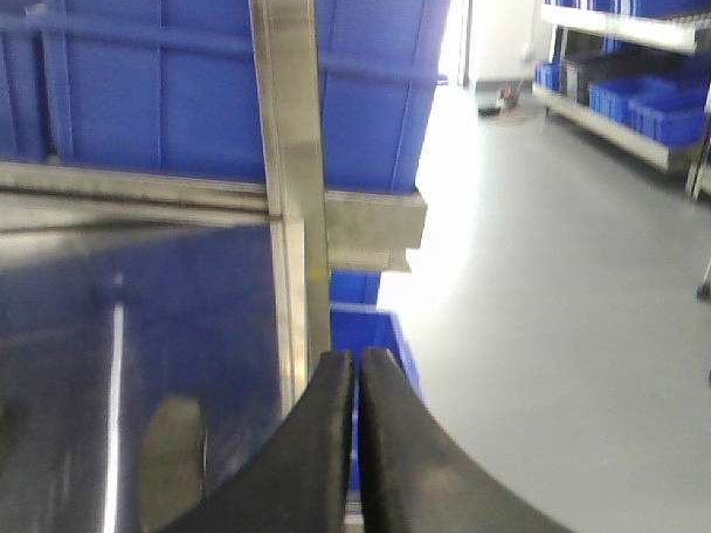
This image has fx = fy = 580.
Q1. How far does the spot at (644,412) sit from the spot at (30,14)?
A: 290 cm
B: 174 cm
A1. B

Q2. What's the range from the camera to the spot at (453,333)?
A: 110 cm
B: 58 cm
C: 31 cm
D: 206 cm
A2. D

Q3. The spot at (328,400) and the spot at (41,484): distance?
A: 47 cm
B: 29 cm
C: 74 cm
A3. B

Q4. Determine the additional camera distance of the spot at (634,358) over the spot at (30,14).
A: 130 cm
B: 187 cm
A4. A

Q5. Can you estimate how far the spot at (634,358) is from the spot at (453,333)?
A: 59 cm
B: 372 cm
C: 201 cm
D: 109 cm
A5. A

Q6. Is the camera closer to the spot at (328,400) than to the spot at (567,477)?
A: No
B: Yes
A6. B

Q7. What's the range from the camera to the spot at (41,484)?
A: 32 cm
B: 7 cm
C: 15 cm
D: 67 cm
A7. A

